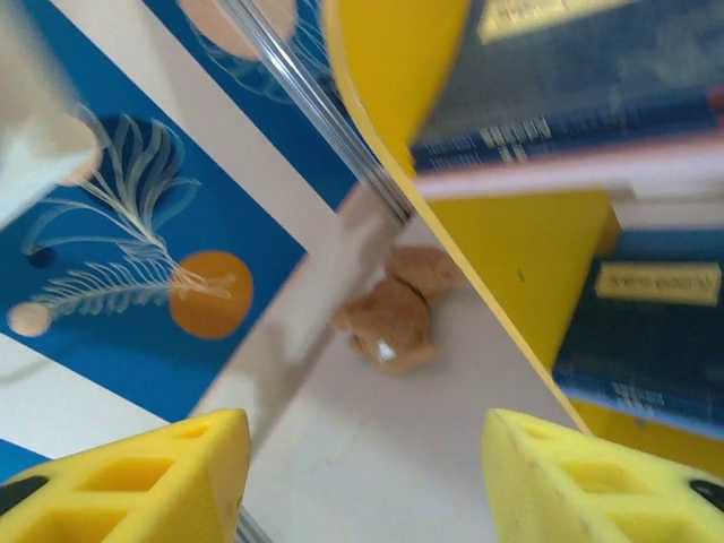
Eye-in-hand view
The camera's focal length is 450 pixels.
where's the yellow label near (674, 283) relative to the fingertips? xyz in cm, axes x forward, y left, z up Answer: (27.9, -26.6, 2.4)
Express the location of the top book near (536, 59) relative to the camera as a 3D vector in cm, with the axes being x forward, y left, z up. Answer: (22.7, -9.1, 10.9)
